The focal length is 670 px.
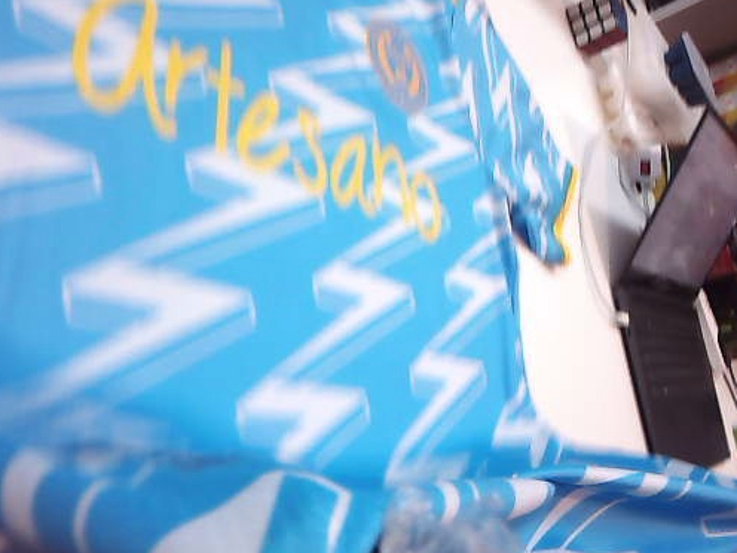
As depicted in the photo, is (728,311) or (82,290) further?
(728,311)

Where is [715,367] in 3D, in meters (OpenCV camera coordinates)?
(0.523, 0.138, 0.991)

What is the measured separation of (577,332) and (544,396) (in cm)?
11.9

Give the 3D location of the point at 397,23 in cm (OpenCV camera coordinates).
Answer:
(2.3, -20.1, 54.4)

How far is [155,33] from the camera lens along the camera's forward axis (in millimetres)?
349

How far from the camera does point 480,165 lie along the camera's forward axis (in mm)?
588

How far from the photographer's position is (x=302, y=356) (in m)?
0.360

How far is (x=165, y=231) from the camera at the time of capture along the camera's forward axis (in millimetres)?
318

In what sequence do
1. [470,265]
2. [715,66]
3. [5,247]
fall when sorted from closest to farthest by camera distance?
1. [5,247]
2. [470,265]
3. [715,66]

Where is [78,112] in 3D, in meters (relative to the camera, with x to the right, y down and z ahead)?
(-0.124, -0.070, 0.301)

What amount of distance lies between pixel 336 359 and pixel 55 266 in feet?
0.515

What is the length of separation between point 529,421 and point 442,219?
0.567 feet

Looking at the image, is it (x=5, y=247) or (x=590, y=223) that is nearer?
(x=5, y=247)

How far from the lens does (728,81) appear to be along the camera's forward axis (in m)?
1.002

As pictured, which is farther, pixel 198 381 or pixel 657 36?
pixel 657 36

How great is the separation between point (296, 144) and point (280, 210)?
0.049m

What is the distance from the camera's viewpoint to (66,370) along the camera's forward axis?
0.264m

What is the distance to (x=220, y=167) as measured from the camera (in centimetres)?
35.6

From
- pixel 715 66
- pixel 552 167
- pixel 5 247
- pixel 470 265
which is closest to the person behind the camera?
pixel 5 247

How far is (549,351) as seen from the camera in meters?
0.598

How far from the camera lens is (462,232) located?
530mm

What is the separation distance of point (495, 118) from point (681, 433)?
0.438m

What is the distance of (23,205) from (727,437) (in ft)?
3.052
